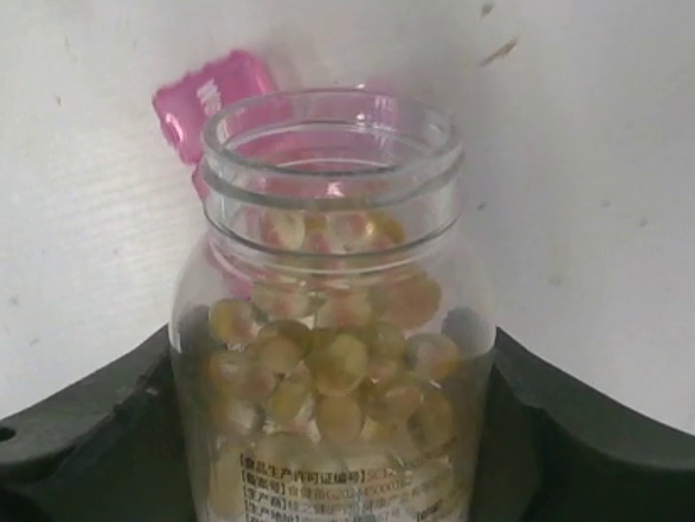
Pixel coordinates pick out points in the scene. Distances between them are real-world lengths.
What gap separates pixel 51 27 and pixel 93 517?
215 mm

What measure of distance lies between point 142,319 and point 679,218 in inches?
8.40

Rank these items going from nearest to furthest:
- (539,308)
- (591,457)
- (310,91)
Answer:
(591,457), (310,91), (539,308)

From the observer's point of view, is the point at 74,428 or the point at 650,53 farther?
the point at 650,53

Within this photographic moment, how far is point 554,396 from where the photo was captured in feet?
0.303

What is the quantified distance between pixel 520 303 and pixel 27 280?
195 millimetres

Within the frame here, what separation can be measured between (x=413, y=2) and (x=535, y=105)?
0.194 ft

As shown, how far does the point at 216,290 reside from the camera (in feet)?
0.306

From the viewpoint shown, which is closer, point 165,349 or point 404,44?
point 165,349

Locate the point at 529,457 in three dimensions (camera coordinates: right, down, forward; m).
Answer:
(0.024, 0.025, 0.086)

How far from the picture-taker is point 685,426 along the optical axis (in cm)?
27.1

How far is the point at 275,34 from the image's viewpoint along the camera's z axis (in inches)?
9.33

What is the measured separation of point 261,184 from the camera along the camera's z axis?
84 mm

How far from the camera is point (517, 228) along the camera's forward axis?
253 millimetres

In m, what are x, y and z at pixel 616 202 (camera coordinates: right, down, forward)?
(0.103, -0.022, 0.251)

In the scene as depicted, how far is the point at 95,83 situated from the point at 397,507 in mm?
203

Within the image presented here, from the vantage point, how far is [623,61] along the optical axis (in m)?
0.239

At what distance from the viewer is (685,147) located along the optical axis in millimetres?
246

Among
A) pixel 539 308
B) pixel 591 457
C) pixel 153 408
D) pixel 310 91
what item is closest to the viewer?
pixel 591 457

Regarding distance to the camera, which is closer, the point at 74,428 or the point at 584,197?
the point at 74,428

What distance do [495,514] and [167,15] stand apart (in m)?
0.204

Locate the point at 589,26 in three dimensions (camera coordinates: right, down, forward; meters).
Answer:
(0.089, -0.086, 0.236)

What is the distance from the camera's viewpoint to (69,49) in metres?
0.238
